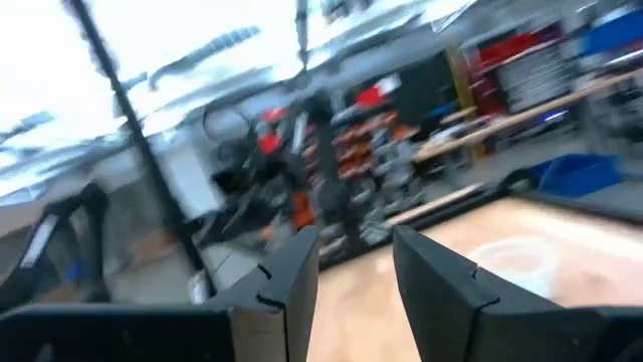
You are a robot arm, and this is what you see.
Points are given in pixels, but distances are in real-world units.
### Distance between the point at <623, 190> and the point at <499, 125> please
Somewhere around 0.91 m.

### What's the distance from my viewpoint to the point at <76, 92>?
The point at <76, 92> sits about 3.51 m away.

### How far from the camera would you say the point at <377, 43> is?
Its depth is about 3.99 m.

